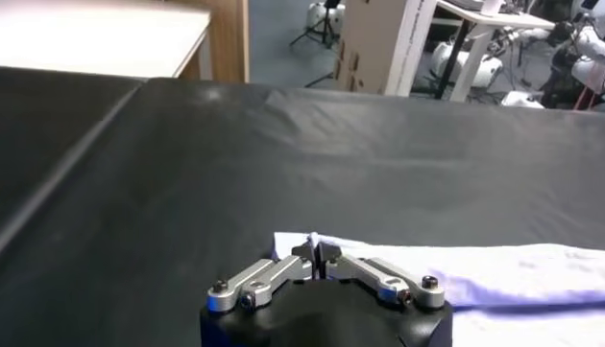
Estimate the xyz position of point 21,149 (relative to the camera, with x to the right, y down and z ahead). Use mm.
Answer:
(-339, -30, 378)

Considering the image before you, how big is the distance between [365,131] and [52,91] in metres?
0.492

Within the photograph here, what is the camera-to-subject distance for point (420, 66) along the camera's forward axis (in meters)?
3.119

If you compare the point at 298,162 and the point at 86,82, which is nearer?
the point at 298,162

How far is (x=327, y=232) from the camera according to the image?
0.325 metres

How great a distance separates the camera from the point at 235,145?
428mm

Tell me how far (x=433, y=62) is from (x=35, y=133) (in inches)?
124.37

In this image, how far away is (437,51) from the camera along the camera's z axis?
2.874 metres

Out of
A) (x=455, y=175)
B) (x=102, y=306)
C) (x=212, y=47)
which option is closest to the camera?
(x=102, y=306)

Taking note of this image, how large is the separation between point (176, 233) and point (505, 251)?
32.3 cm

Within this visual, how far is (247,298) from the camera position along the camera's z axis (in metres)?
0.153

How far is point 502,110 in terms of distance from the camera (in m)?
0.591

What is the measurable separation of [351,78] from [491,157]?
1237 mm

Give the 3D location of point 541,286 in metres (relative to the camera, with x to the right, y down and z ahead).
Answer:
(0.211, 0.099, 0.275)

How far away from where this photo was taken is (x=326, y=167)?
0.410 meters

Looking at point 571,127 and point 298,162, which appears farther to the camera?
point 571,127

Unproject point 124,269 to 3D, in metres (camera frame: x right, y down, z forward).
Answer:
(-0.154, 0.083, 0.270)

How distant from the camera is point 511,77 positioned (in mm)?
3055

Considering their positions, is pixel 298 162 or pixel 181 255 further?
pixel 298 162

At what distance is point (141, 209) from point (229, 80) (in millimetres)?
867

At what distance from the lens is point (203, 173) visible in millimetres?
378

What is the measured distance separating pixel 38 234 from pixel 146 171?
11.7 cm

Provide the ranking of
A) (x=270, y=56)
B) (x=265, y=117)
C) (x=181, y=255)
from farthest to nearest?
1. (x=270, y=56)
2. (x=265, y=117)
3. (x=181, y=255)
